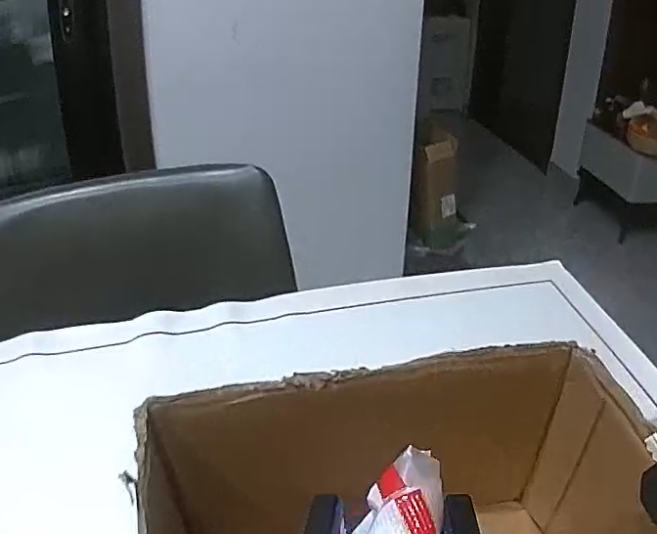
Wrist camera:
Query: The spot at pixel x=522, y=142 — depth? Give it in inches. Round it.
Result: Close to 117 inches.
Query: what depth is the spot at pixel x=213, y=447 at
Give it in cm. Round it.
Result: I'd estimate 28 centimeters.
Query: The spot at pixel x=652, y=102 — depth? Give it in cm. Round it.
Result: Roughly 220 centimeters from the viewpoint.
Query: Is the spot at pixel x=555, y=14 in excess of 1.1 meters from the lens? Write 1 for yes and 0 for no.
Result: 1
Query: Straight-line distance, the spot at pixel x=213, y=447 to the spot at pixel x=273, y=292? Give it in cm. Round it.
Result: Around 35 centimeters, point to point.
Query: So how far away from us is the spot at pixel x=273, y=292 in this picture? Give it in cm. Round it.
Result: The depth is 63 centimeters.
